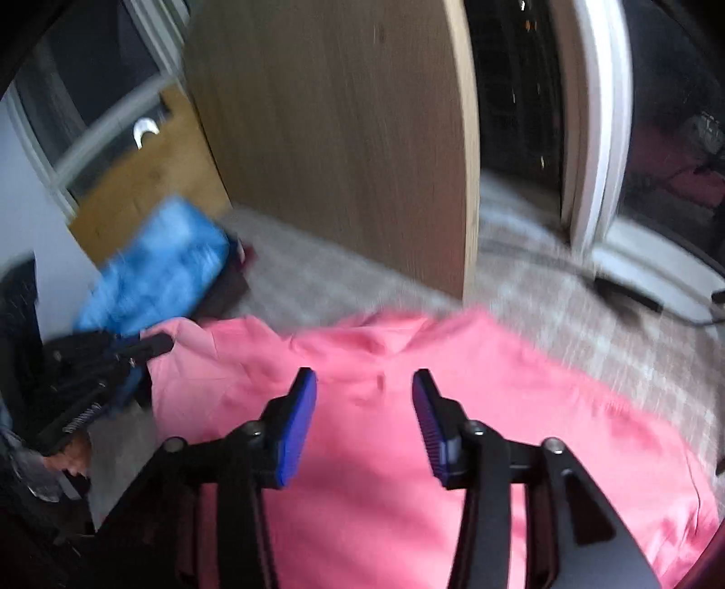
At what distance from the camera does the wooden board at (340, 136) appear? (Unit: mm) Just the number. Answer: 191
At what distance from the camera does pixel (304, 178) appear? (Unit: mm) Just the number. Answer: 263
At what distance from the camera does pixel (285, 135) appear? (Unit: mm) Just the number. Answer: 234
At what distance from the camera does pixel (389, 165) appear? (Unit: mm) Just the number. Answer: 181
